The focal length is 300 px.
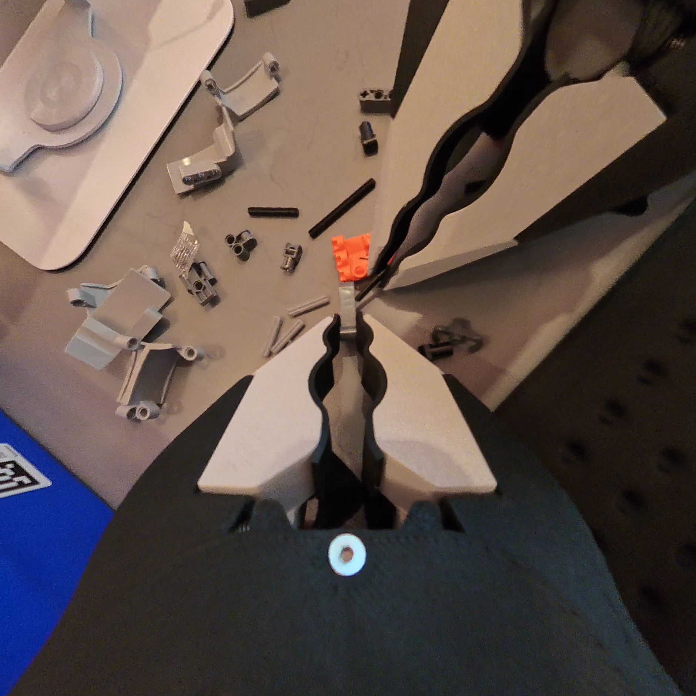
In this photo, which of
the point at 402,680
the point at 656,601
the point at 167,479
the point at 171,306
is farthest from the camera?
the point at 171,306

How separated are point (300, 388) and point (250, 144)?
178mm

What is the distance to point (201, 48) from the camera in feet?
0.66

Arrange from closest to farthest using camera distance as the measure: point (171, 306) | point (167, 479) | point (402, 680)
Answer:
point (402, 680), point (167, 479), point (171, 306)

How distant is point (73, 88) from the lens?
8.08 inches

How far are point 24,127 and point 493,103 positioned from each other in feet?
1.03

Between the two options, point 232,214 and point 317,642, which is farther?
point 232,214

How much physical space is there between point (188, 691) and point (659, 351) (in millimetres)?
167

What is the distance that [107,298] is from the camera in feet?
0.56

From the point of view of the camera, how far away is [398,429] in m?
0.08

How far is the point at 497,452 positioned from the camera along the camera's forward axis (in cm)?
7.0

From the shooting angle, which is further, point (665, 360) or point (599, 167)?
point (665, 360)

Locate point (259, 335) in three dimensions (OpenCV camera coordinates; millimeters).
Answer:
(-50, -7, 169)

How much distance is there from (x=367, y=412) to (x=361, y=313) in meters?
0.05

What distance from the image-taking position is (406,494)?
6.8 centimetres

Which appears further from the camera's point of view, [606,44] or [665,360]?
[665,360]

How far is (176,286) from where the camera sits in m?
0.18

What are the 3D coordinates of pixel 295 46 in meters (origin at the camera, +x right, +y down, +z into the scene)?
(-0.034, -0.194, 0.192)

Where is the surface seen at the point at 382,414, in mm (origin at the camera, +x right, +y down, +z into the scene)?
(9, 18, 80)

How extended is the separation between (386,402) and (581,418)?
8.9 cm

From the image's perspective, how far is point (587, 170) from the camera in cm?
8.2

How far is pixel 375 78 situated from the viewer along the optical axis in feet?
0.59

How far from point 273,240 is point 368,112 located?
0.311 ft
